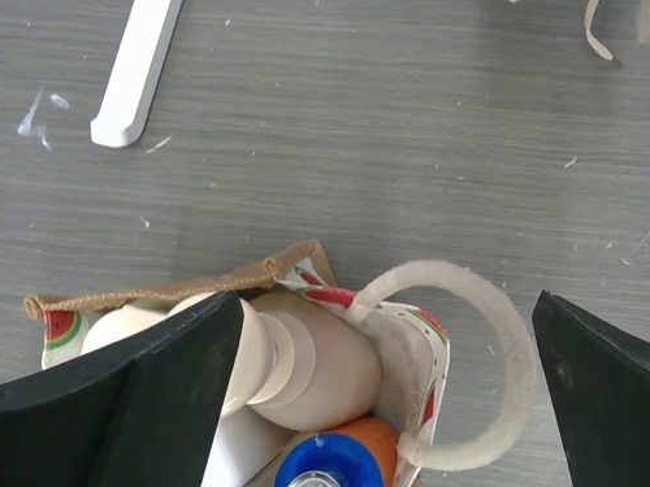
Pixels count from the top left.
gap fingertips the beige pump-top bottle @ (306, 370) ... 4 inches
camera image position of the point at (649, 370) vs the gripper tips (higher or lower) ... lower
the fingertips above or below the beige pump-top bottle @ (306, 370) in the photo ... above
